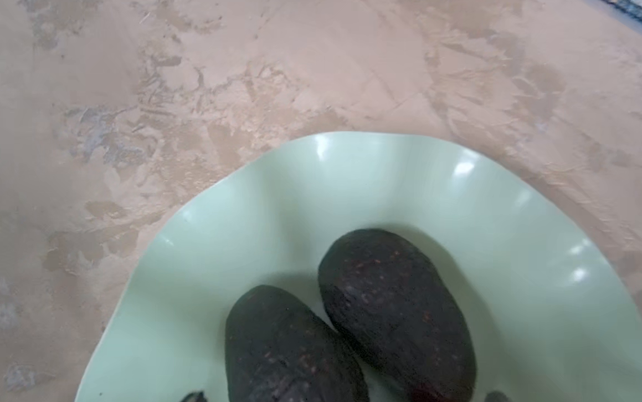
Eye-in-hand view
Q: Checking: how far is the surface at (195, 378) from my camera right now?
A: ~185 millimeters
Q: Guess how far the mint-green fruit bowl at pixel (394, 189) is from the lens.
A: ~199 millimeters
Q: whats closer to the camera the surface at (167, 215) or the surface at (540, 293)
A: the surface at (540, 293)
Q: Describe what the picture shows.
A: Two dark, avocado-like objects sit in a pale green bowl with a wavy rim on a mottled beige and brown surface.
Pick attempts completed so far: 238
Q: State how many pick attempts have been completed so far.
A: 238 pick attempts
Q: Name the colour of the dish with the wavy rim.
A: Pale mint green
